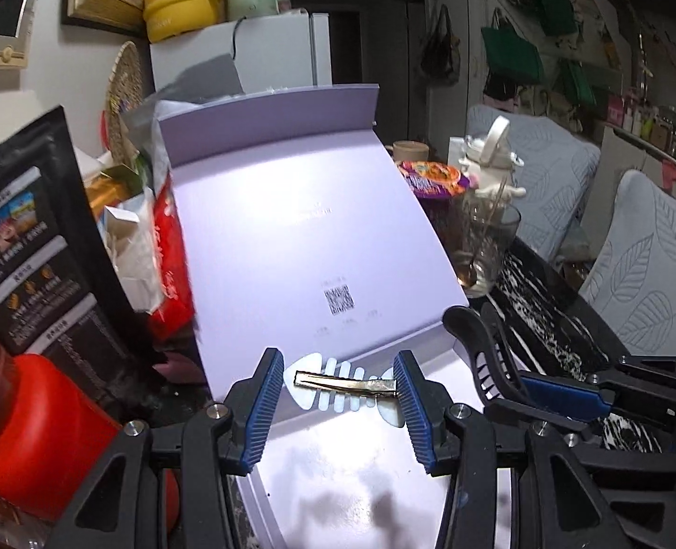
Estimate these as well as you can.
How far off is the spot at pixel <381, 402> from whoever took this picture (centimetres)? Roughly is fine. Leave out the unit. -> 12
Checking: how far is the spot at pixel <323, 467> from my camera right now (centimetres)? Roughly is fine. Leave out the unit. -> 19
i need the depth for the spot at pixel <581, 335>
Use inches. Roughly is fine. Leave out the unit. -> 10
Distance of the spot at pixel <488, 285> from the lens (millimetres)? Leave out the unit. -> 334
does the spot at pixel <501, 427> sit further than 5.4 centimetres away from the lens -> yes
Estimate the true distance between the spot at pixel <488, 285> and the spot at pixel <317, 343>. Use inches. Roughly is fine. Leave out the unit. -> 10
